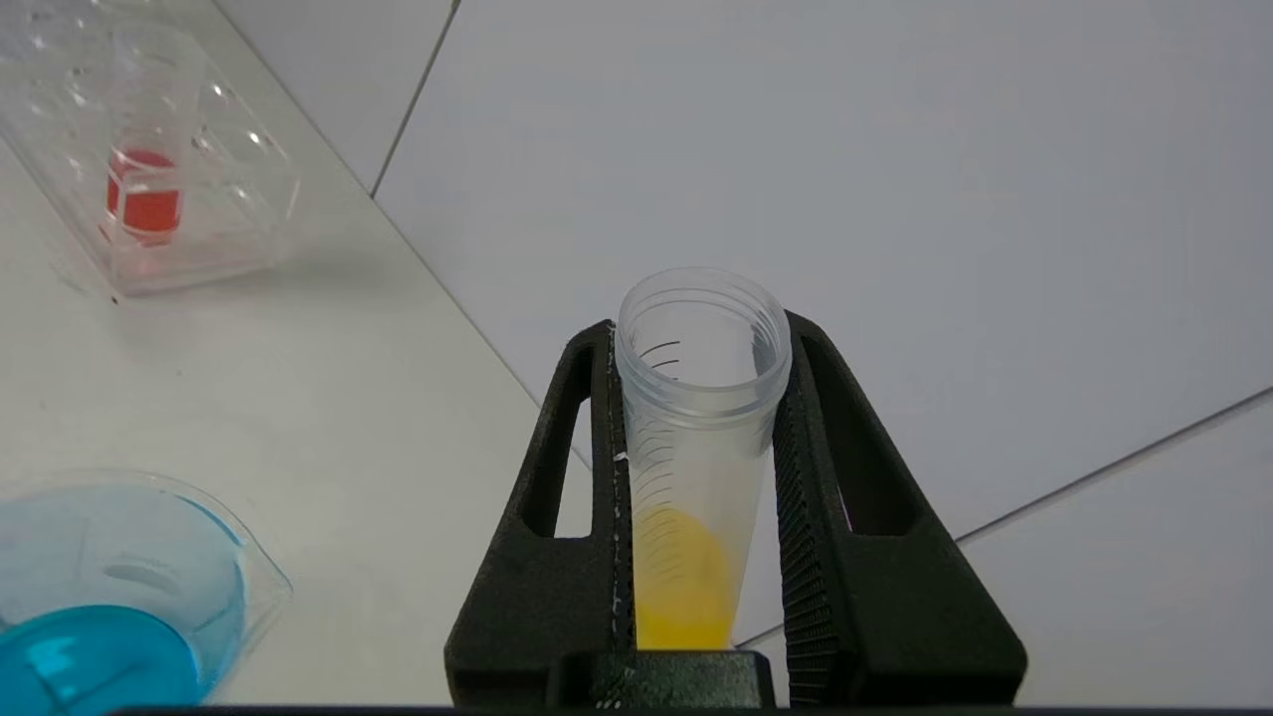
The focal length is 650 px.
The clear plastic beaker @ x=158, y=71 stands 11.9 cm high.
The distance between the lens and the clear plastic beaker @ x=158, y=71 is 26.3 cm.
